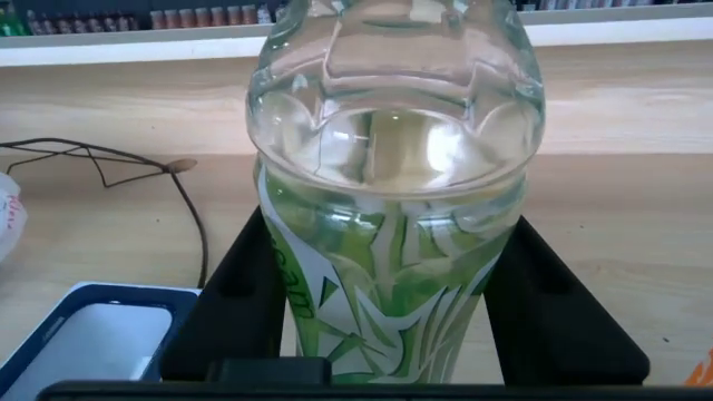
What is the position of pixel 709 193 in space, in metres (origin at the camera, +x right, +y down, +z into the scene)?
(0.336, -0.006, 0.341)

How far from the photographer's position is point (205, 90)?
1.493 ft

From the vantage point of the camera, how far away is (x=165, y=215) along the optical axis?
38.2 cm

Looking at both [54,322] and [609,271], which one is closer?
[54,322]

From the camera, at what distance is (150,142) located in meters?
0.51

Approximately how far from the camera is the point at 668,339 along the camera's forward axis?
22.5cm

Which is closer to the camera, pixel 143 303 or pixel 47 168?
pixel 143 303

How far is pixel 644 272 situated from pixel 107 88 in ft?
2.02

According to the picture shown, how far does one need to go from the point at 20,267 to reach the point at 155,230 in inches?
4.55

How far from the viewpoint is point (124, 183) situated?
0.45m

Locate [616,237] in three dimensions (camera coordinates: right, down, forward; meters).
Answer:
(0.218, 0.032, 0.300)

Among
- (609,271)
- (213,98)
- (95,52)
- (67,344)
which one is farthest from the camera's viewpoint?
(213,98)

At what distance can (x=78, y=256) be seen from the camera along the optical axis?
334 millimetres

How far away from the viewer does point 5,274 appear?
320 mm

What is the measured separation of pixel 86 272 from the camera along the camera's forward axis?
31.4 centimetres

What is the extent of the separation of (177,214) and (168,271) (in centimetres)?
9.3

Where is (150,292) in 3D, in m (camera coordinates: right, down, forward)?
(-0.119, 0.054, 0.209)

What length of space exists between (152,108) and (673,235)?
587 millimetres

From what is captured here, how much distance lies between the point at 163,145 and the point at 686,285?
0.59m

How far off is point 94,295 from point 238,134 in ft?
1.03

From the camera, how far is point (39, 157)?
0.53 meters

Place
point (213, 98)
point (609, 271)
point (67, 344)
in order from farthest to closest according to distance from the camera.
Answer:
point (213, 98) > point (609, 271) > point (67, 344)

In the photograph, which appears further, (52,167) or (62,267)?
(52,167)
